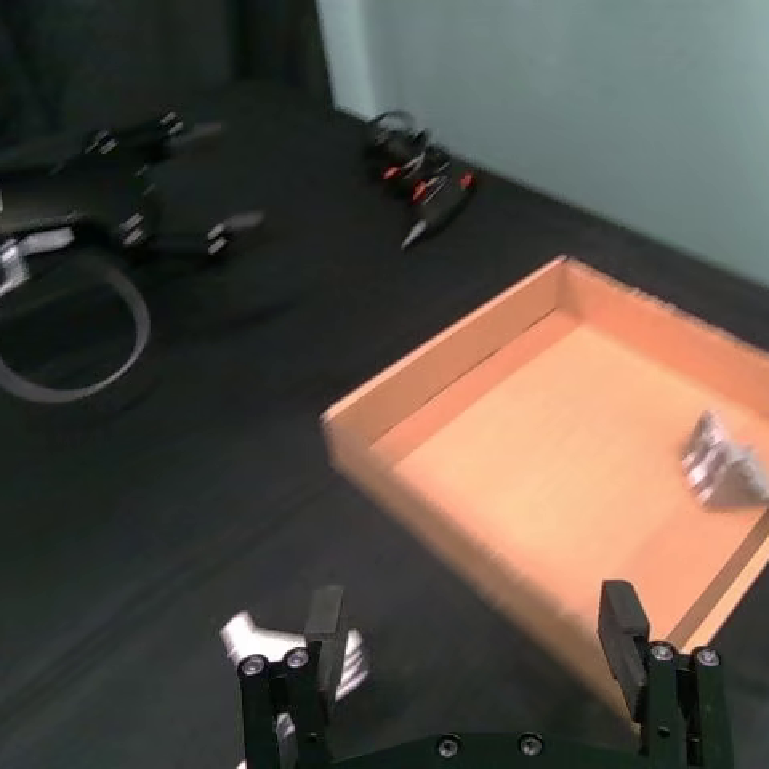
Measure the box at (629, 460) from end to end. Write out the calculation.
Actual span ~ 20.3 cm
Edges: (464, 319), (760, 571)
Apparent span = sqrt((760 - 464)**2 + (571 - 319)**2) = 389 px
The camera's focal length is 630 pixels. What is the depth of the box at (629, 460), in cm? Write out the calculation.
Depth = focal length * actual span / apparent span = 630 * 20.3 / 389 = 32.9 cm
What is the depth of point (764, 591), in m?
0.293
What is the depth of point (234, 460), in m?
0.356
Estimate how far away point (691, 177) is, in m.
0.752
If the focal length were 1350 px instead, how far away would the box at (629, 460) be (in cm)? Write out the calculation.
Depth = focal length * actual span / apparent span = 1350 * 20.3 / 389 = 70.4 cm
